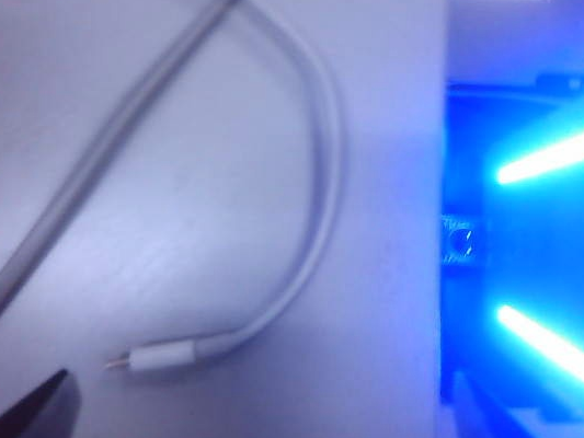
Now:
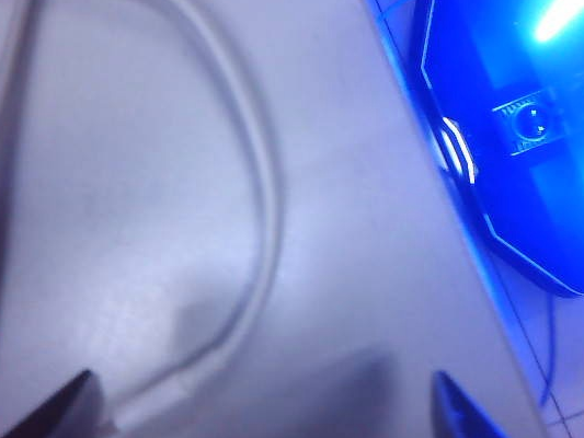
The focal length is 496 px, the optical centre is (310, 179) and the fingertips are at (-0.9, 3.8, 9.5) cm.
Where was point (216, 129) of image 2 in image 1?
[301, 176]
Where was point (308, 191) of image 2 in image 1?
[345, 250]
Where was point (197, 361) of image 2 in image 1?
[210, 337]
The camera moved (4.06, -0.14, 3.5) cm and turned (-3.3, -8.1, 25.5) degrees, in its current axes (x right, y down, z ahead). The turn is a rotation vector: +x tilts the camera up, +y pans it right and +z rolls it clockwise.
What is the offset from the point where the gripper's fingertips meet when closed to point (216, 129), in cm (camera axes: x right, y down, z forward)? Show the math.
Match in image 1: (301, 176)
Lens distortion: small
With the camera's turn undone = (301, 176) rotated by (3.3, 8.1, -25.5) degrees = (362, 137)
Disparity in x = 362 - 216 = 146 px
Pixels from centre = 362 - 310 = 52 px
Depth = (focal length * move right - pixels from centre * move ahead) / disparity = (496 * 4.06 - 52 * 3.5) / 146 = (2013.76 - 182) / 146 = 1831.76 / 146 = 12.5 cm
Right of the camera = (x - centre x) * depth / focal length = (216 - 310) * 12.5 / 496 = -2.4 cm
Down from the camera = (y - centre y) * depth / focal length = (129 - 179) * 12.5 / 496 = -1.3 cm
From the fingertips = (right, down, depth) - fingertips = (-2.4, -1.3, 12.5) - (-0.9, 3.8, 9.5) = (-1.5, -5.1, 3.0) cm
If I closed now, would that point be between the fingertips? no
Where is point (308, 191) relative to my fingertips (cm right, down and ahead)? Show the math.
Match in image 1: (345, 250)
Lens distortion: small
With the camera's turn undone = (345, 250) rotated by (3.3, 8.1, -25.5) degrees = (436, 185)
Disparity in x = 436 - 308 = 128 px
Pixels from centre = 436 - 310 = 126 px
Depth = (focal length * move right - pixels from centre * move ahead) / disparity = (496 * 4.06 - 126 * 3.5) / 128 = (2013.76 - 441) / 128 = 1572.76 / 128 = 12.3 cm
Right of the camera = (x - centre x) * depth / focal length = (308 - 310) * 12.3 / 496 = 0.0 cm
Down from the camera = (y - centre y) * depth / focal length = (191 - 179) * 12.3 / 496 = 0.3 cm
From the fingertips = (right, down, depth) - fingertips = (0.0, 0.3, 12.3) - (-0.9, 3.8, 9.5) = (0.9, -3.5, 2.8) cm
If I closed now, would that point be between the fingertips? no
